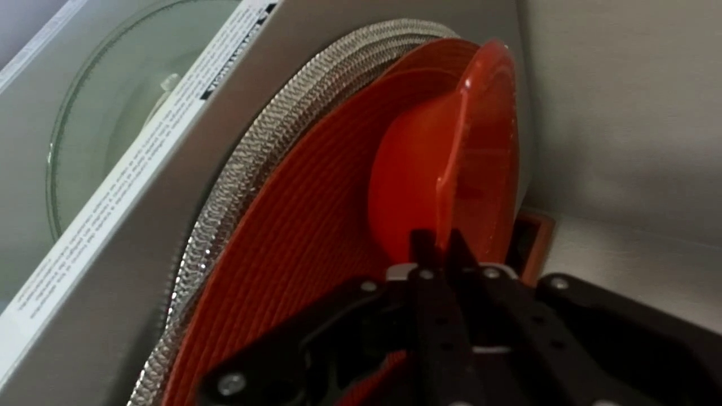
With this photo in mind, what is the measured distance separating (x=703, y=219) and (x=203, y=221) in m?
0.637

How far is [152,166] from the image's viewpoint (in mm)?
146

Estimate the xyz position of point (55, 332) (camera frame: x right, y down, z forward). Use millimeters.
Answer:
(-94, 39, 126)

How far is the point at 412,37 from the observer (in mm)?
243

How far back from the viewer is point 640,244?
0.607 metres

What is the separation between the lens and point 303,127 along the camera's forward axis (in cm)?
18.5

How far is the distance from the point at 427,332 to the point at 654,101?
1.562 feet

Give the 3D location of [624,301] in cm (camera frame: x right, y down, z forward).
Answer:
(7.0, 2.6, 11.2)

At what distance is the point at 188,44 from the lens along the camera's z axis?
37.4cm

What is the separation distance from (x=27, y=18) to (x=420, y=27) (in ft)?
1.058

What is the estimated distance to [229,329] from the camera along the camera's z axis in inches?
6.21

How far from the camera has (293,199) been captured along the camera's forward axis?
17.3 cm

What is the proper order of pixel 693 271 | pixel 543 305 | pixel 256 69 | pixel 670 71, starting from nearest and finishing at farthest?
pixel 543 305 < pixel 256 69 < pixel 670 71 < pixel 693 271

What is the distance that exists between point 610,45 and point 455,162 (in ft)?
1.180

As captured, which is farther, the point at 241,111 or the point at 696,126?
the point at 696,126

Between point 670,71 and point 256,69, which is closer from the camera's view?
point 256,69

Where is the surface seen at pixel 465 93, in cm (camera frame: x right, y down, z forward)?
(4.0, -4.5, 16.4)

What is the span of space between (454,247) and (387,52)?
12.6cm

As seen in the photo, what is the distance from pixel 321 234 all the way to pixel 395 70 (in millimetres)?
99

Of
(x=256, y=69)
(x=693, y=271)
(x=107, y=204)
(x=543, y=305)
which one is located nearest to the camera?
(x=543, y=305)

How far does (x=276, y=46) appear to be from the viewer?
0.173m

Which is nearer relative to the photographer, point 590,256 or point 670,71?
point 670,71

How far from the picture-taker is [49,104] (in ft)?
1.039
